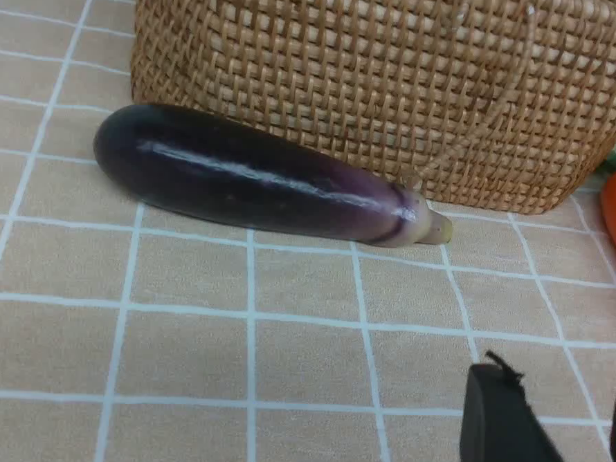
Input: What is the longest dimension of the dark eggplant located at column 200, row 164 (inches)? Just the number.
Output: 7.0
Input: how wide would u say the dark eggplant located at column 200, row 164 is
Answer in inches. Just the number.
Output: 1.6
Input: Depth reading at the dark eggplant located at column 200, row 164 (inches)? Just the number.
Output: 10.1
